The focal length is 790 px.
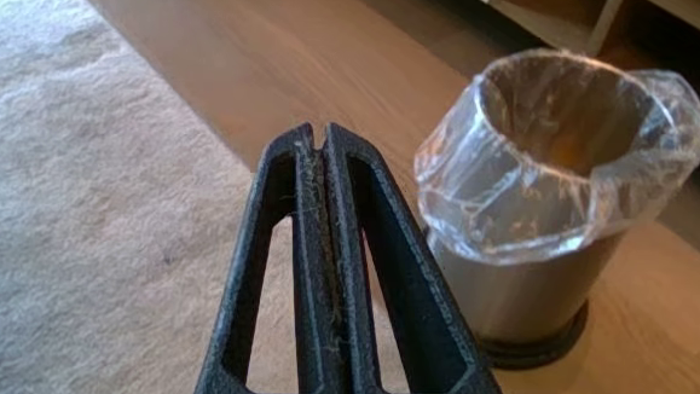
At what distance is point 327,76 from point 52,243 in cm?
53.3

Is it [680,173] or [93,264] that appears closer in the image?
[680,173]

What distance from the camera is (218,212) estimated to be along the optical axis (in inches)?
41.76

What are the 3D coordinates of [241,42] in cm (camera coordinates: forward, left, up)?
(133.5, 18.6, 26.1)

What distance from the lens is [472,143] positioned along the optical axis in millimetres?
773

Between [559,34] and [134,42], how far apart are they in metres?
0.674

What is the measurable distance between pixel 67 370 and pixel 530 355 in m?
0.537

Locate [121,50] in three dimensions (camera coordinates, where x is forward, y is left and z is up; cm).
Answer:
(126.6, 37.5, 24.0)

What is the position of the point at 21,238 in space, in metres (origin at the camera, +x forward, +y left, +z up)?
(0.984, 0.425, -0.055)

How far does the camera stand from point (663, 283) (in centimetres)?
108.6

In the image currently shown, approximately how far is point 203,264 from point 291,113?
1.065ft

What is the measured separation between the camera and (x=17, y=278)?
94.0 cm

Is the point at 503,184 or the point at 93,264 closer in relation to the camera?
the point at 503,184

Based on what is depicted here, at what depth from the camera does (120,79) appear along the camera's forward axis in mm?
1219

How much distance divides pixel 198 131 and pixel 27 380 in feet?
1.498

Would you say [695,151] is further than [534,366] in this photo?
No

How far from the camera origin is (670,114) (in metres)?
0.819

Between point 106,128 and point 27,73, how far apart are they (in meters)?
0.185

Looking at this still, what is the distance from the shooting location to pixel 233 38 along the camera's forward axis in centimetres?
134.4

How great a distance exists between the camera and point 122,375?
2.872 feet

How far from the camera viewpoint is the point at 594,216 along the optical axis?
0.701m
